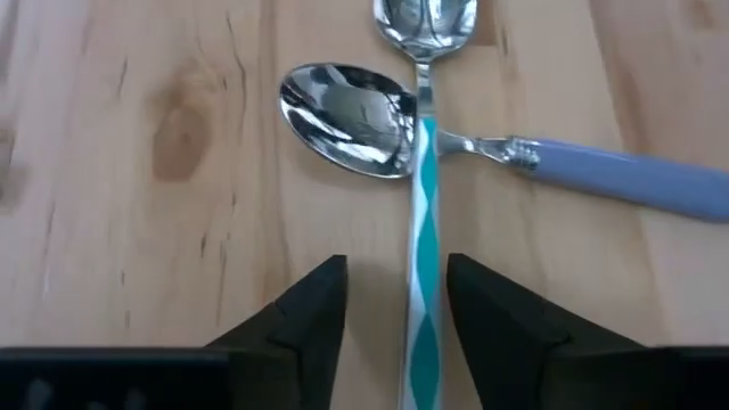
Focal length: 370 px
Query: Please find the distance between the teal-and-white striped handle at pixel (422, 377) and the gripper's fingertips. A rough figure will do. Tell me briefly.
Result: About 30 mm from the teal-and-white striped handle at pixel (422, 377).
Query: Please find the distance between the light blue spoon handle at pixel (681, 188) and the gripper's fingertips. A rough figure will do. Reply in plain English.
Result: About 92 mm from the light blue spoon handle at pixel (681, 188).
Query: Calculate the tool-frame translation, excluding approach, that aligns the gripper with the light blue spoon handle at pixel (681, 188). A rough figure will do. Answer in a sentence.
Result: The alignment correction needed for the light blue spoon handle at pixel (681, 188) in the gripper's frame is 89 mm to the right and 22 mm up.
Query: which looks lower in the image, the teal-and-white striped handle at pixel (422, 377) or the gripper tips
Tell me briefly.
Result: In the image, the teal-and-white striped handle at pixel (422, 377) appears lower than the gripper tips.
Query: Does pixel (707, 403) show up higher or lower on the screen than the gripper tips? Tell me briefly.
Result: Pixel (707, 403) is lower in the photo.
